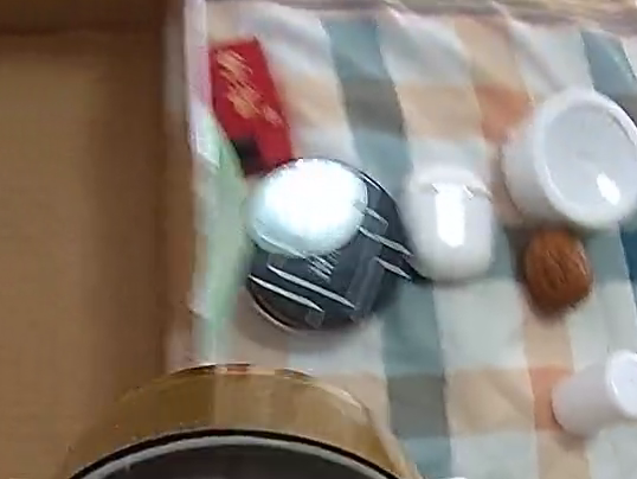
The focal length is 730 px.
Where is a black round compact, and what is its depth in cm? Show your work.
Location: (323, 267)
Edge pixels: (330, 160), (330, 330)
Span in pixels = 330 - 160 = 170 px
Real span: about 7.7 cm
Distance from the camera = focal length * real span / span in pixels = 730 * 7.7 / 170 = 33.1 cm
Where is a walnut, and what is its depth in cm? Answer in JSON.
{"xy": [557, 267], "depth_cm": 32.0}
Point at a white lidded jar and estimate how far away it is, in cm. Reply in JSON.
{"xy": [578, 154], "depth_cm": 31.9}
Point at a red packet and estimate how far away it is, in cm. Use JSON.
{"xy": [249, 101], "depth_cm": 33.6}
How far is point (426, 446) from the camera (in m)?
0.312
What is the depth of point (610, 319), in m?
0.333
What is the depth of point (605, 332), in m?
0.331
